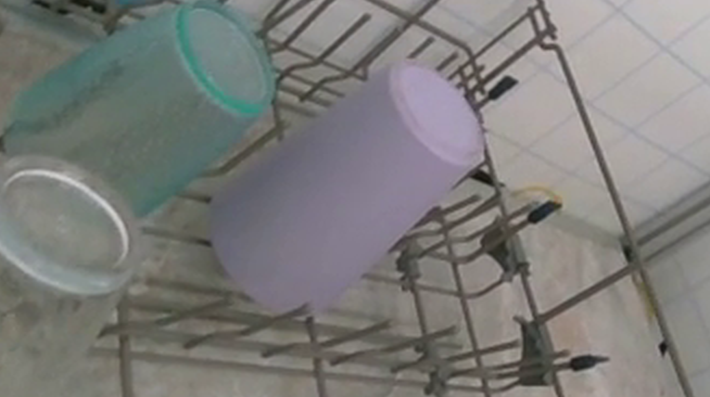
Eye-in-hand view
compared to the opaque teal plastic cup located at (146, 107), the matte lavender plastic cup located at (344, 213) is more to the right in this shot.
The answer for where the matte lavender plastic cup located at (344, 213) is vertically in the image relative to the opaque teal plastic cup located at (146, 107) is down.
